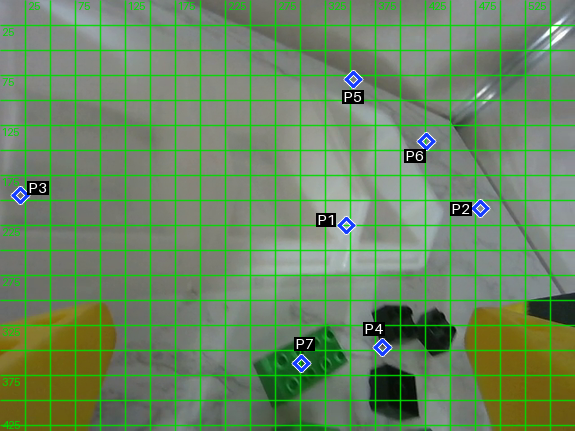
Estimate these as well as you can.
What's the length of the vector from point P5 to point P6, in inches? Estimated: 7.0 in.
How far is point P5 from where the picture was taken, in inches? Depth: 25.1 in.
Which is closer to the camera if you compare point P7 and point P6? Point P7, by the look of it.
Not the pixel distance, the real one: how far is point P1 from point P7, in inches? Looks like 4.4 in.
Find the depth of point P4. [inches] 12.3 in from the camera.
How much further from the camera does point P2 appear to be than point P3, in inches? Around 15.4 in, I think.
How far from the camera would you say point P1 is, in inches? Estimated at 11.3 in.
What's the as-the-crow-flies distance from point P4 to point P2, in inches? The distance is about 16.5 in.
